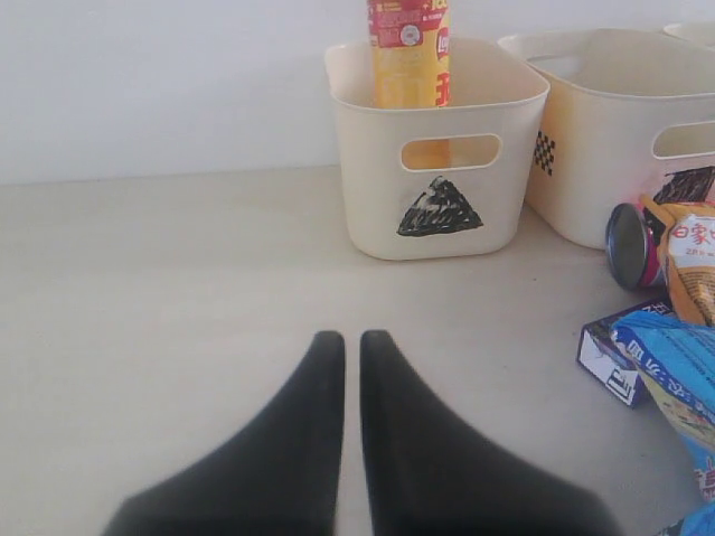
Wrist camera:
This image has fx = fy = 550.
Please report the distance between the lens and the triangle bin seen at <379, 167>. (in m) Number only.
0.425

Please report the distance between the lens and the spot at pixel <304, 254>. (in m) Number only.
0.509

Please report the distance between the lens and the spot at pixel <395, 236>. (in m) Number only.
0.472

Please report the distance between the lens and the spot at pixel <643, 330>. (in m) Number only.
0.314

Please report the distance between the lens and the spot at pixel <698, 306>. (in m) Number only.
0.316

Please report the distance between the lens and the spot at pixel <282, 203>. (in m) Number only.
0.596

